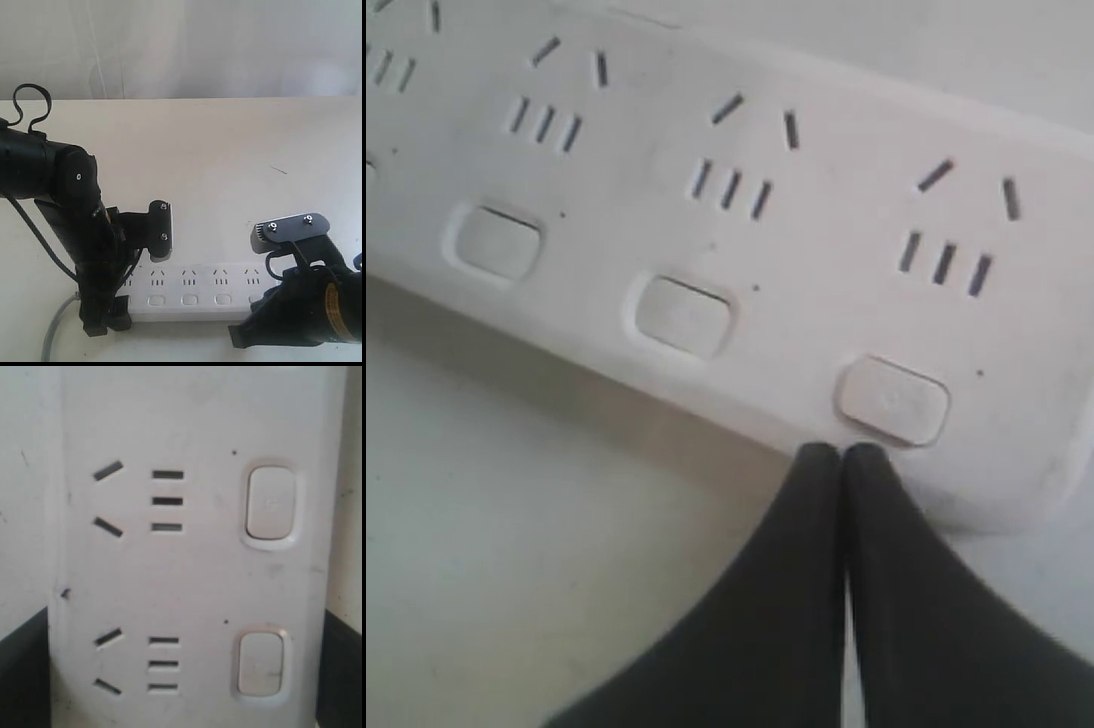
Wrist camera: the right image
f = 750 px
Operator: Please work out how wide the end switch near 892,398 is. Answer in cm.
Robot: 1.1 cm
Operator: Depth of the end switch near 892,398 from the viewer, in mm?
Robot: 120 mm
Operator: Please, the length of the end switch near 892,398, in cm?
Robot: 1.8 cm
